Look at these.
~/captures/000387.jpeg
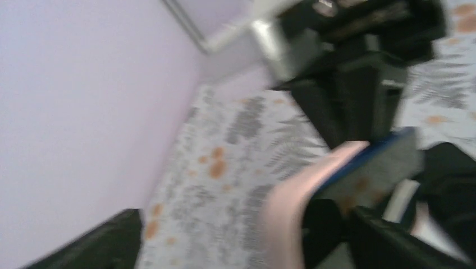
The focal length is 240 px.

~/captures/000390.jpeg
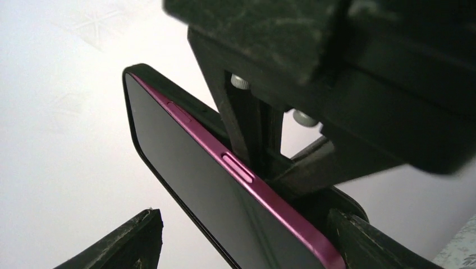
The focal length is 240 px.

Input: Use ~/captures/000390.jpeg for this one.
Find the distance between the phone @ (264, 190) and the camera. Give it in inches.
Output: 3.5 inches.
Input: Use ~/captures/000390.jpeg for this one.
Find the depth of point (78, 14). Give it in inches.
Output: 17.2 inches from the camera.
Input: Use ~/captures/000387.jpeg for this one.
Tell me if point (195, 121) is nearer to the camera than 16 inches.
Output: No.
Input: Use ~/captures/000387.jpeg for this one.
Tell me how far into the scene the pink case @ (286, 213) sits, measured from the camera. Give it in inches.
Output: Depth: 3.1 inches.
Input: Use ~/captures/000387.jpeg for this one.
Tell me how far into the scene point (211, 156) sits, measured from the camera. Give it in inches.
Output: About 20.4 inches.
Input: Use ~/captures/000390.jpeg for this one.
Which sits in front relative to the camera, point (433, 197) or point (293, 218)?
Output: Point (293, 218) is the nearer one.
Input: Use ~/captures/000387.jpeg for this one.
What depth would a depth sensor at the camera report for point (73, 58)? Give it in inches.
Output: Depth: 17.3 inches.
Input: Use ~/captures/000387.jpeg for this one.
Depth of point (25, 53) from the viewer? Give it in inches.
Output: Its depth is about 14.9 inches.
